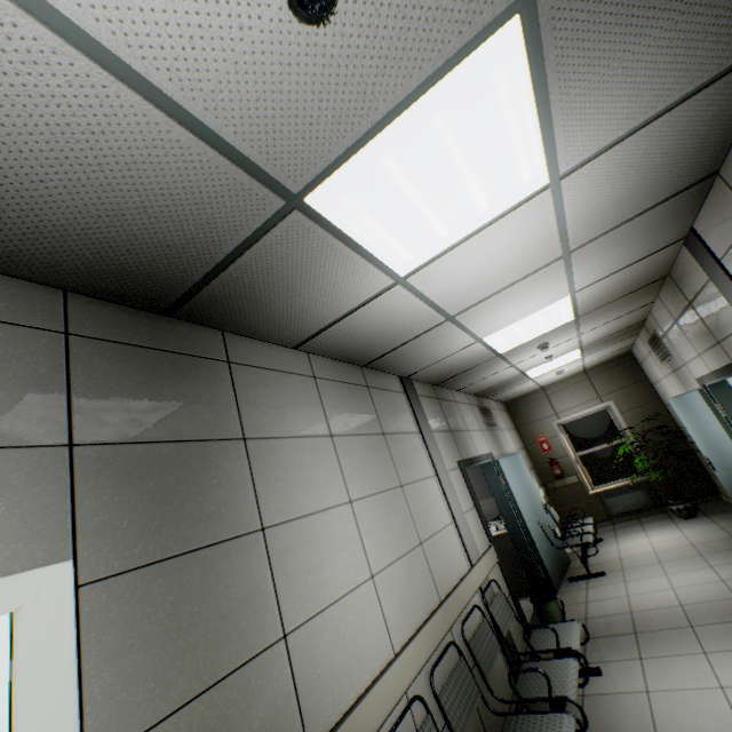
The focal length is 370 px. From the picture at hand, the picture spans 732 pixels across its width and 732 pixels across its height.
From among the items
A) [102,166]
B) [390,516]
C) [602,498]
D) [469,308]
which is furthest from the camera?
[602,498]

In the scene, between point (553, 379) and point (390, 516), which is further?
point (553, 379)

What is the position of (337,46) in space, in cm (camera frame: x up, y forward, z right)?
(95, 109, -8)

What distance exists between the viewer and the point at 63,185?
47.3 inches

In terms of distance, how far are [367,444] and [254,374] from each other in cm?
122

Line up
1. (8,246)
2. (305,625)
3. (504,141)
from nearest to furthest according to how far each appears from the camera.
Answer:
(8,246) < (504,141) < (305,625)

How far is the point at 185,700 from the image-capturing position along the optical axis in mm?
1313

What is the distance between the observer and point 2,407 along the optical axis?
4.15ft

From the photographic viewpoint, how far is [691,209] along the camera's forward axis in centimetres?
280

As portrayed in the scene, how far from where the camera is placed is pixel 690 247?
3.27 metres

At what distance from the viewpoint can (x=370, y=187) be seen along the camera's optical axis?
5.28 ft

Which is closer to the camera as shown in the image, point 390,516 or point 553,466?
point 390,516

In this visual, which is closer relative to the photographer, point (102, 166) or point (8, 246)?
point (102, 166)

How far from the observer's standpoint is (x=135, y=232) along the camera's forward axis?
1446 mm

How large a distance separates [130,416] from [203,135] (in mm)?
1169

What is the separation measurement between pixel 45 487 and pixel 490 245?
2499 millimetres

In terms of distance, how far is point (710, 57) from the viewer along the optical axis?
5.11 feet

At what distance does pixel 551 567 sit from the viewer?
18.6 ft

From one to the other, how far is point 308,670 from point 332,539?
0.65 m

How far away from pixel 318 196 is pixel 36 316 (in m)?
1.25

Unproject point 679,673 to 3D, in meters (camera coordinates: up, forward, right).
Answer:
(-2.55, 3.04, 2.61)

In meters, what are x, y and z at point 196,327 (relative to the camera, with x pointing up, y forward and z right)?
(0.22, 2.14, -0.99)

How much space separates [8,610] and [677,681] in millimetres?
4444
